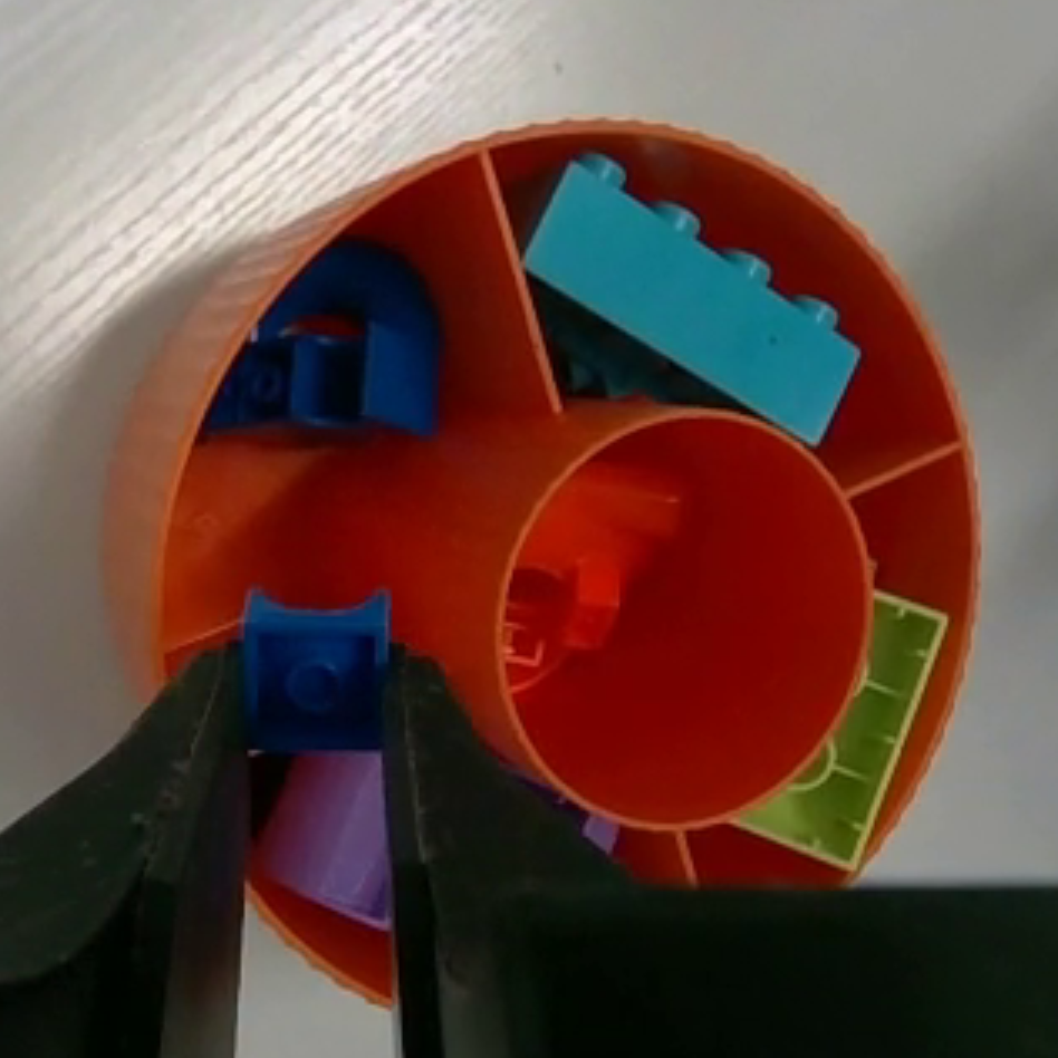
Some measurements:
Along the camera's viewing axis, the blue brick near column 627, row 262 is 21.0 centimetres out.
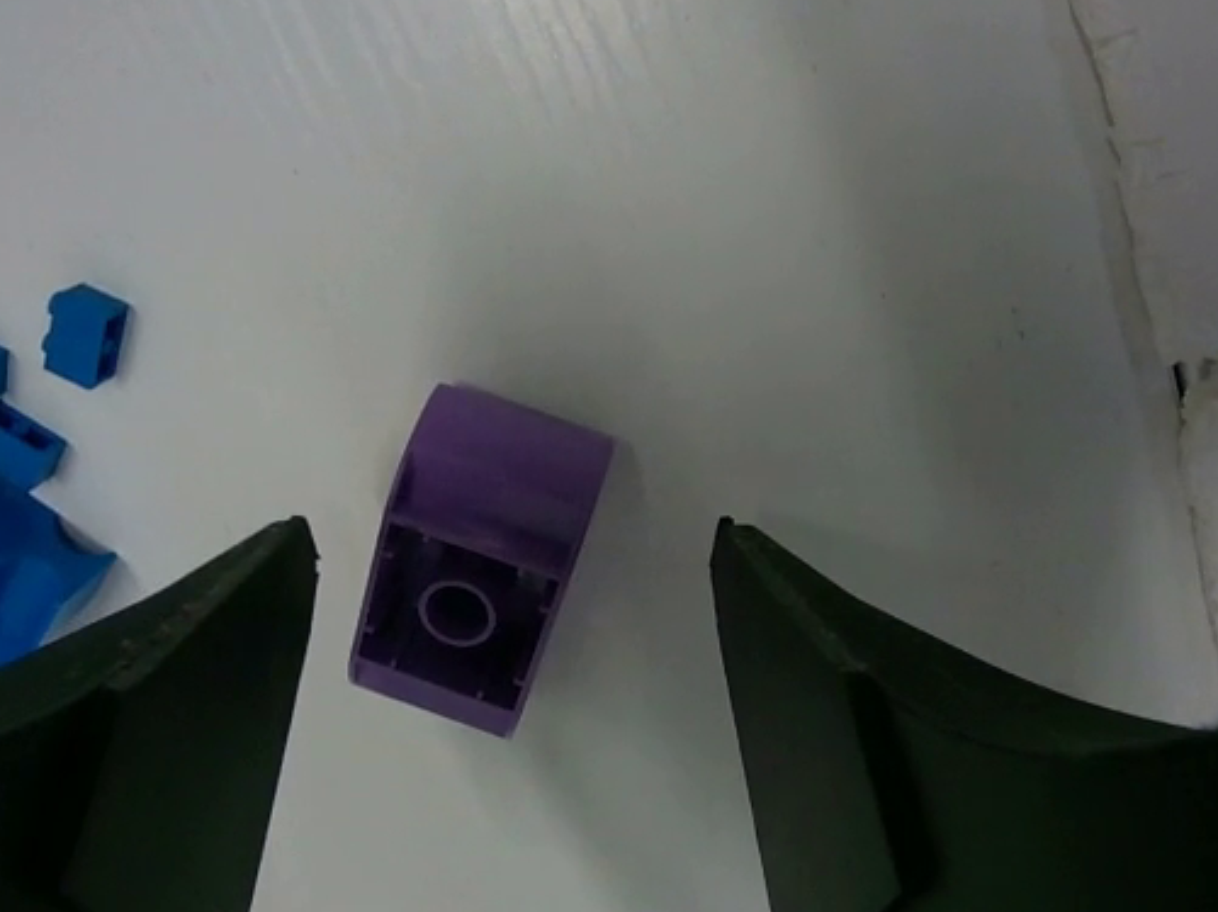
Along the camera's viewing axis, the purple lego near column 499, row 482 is 15.1 centimetres out.
